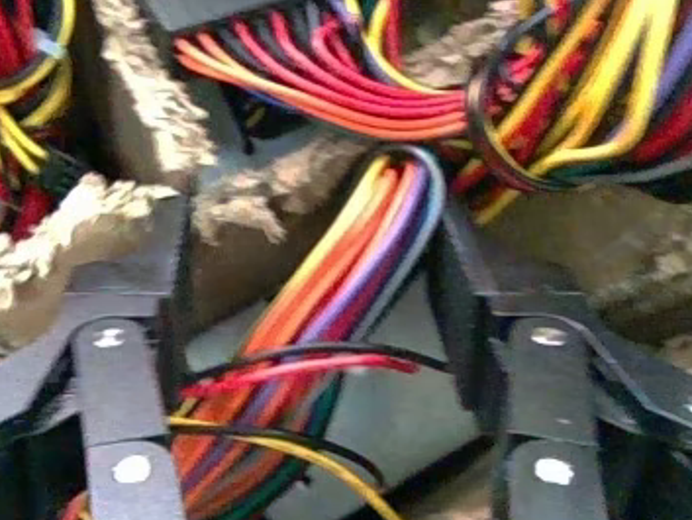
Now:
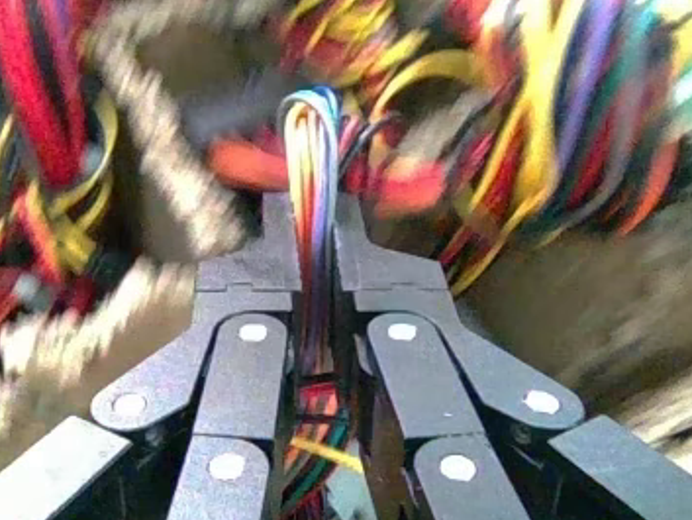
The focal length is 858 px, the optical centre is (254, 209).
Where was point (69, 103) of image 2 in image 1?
out of view
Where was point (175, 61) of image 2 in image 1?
out of view
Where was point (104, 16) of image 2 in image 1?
out of view
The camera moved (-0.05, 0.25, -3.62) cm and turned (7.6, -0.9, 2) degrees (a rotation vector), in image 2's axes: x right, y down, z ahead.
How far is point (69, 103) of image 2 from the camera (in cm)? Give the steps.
Same point in image 1: out of view, so can't triangulate
Depth by eye ≈ 19.0 cm
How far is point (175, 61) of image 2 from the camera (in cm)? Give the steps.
Same point in image 1: out of view, so can't triangulate
Depth by eye ≈ 24.0 cm
